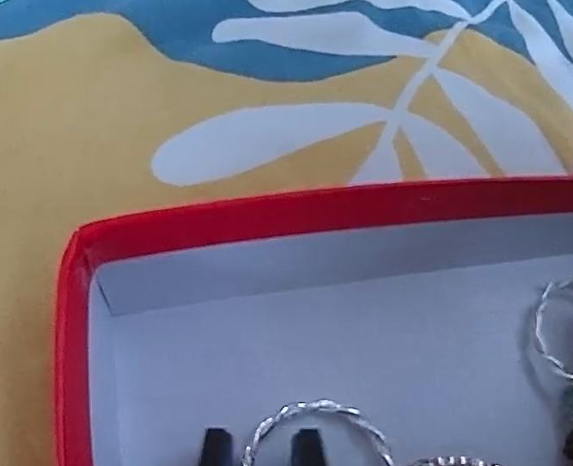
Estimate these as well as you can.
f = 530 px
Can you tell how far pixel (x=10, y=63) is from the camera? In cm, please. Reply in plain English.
Pixel (x=10, y=63) has a depth from the camera of 19 centimeters.

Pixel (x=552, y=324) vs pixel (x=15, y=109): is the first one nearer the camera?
Yep

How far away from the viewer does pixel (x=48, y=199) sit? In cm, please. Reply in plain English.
In this image, the depth of pixel (x=48, y=199) is roughly 16 centimeters.

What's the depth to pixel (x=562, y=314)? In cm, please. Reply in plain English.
From the look of it, pixel (x=562, y=314) is 15 centimeters from the camera.

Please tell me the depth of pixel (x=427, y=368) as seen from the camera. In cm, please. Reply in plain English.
Measured from the camera, pixel (x=427, y=368) is 14 centimeters away.

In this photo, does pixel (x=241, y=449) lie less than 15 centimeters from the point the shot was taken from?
Yep

